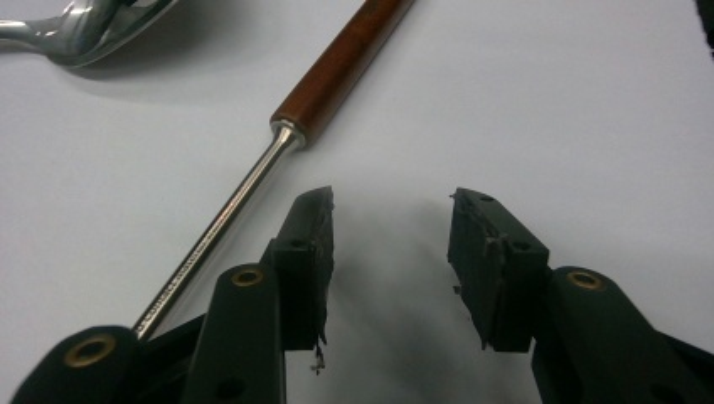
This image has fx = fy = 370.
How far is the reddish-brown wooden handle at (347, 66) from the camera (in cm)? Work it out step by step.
True size ≈ 1.9 cm
Opposite edges: (325, 51), (359, 75)
Size in pixels = √((359 - 325)² + (75 - 51)²) = 42 px
Depth = focal length · true size / size in pixels = 370 · 1.9 / 42 = 16.7 cm
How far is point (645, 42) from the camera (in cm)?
19.3
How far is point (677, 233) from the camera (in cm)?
14.4
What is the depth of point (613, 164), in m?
0.158
